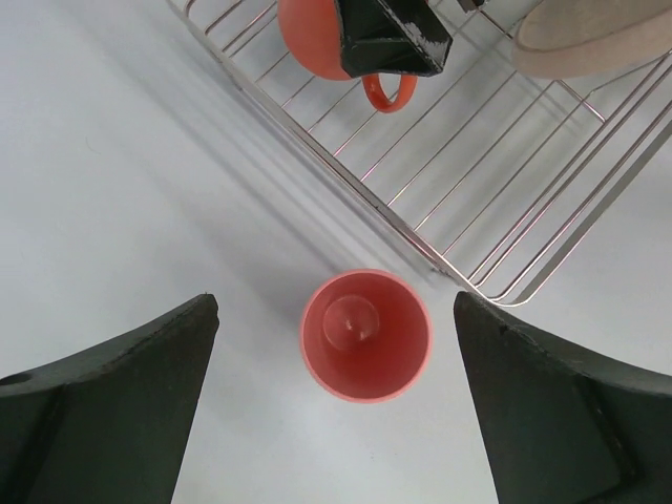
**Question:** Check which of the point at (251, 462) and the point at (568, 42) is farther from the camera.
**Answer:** The point at (251, 462)

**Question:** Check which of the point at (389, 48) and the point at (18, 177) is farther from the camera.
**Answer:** The point at (18, 177)

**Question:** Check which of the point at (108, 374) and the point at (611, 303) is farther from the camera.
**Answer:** The point at (611, 303)

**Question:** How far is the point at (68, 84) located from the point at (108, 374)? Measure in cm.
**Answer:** 36.7 centimetres

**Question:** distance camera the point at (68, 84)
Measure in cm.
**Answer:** 34.8 centimetres

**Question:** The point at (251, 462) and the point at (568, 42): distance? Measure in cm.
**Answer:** 37.6 centimetres

